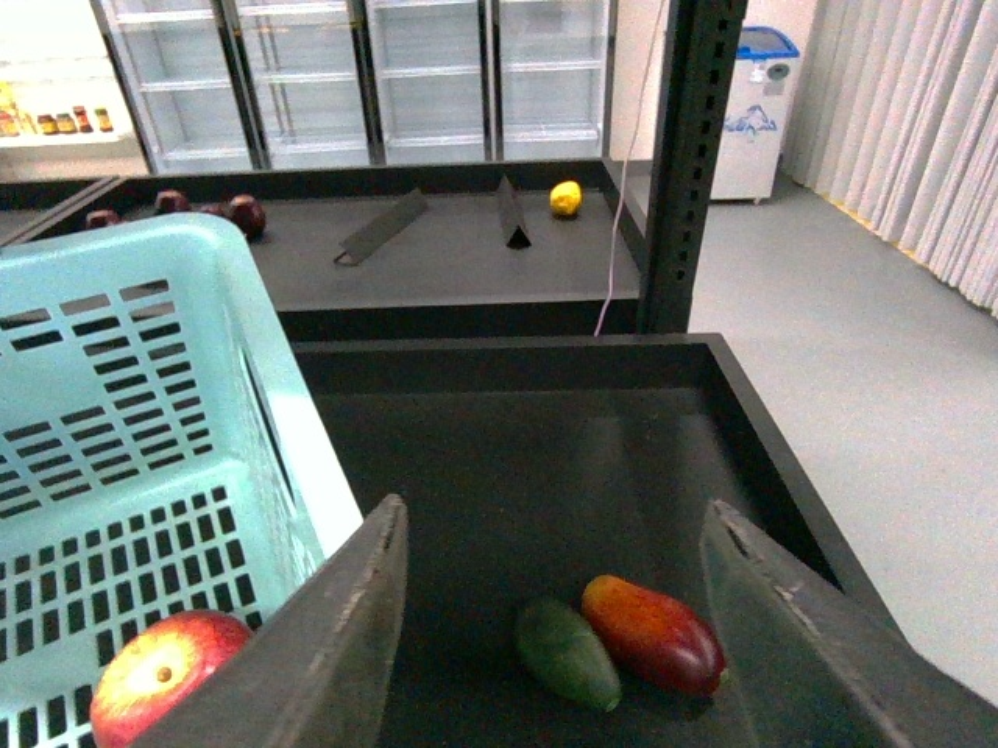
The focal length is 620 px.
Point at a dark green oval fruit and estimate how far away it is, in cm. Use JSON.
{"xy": [566, 653], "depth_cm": 47.7}
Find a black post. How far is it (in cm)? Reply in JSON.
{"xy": [688, 158], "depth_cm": 67.5}
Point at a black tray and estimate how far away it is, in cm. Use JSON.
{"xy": [749, 421], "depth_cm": 65.2}
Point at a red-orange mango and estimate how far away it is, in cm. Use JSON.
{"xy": [654, 631], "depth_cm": 48.3}
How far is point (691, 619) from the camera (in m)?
0.49
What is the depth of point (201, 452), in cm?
40.3
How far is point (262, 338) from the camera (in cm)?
25.7
